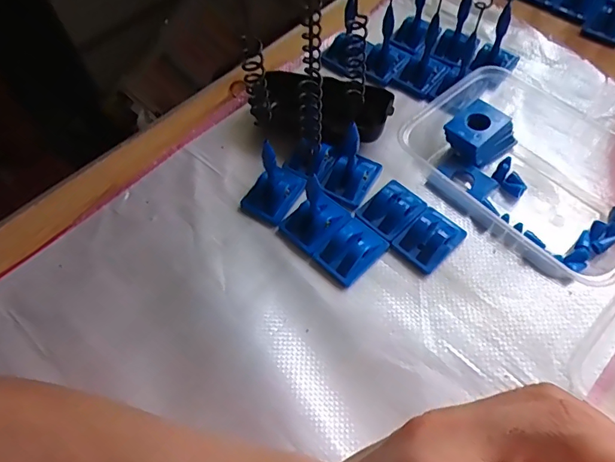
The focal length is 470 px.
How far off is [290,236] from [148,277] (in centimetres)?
10.2

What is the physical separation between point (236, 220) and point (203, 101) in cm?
13.4

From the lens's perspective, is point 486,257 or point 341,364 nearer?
point 341,364

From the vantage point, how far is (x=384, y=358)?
0.288 m

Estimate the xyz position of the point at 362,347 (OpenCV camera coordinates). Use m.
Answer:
(0.035, 0.073, 0.293)

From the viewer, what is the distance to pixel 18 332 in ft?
0.992

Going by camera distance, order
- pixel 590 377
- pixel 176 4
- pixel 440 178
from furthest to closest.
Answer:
pixel 176 4 > pixel 440 178 > pixel 590 377

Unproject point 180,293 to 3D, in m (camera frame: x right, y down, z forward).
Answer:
(-0.085, 0.042, 0.313)

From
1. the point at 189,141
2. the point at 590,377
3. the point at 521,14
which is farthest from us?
the point at 521,14

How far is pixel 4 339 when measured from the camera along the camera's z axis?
0.989 ft

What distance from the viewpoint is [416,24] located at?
17.14 inches

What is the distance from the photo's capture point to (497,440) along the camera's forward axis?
16.2 cm

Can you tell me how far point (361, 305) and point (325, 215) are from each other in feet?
0.220

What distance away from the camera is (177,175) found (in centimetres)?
37.3

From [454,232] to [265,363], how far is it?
15.5 centimetres

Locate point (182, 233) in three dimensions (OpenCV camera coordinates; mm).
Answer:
(-90, 2, 338)

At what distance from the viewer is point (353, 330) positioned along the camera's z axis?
0.299m

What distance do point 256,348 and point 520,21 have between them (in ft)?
1.290

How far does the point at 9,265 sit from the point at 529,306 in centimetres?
36.4

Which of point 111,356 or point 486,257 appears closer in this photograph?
point 111,356

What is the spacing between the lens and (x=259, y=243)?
0.333 m

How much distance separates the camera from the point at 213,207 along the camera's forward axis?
35.3 cm

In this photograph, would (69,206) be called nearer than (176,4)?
Yes
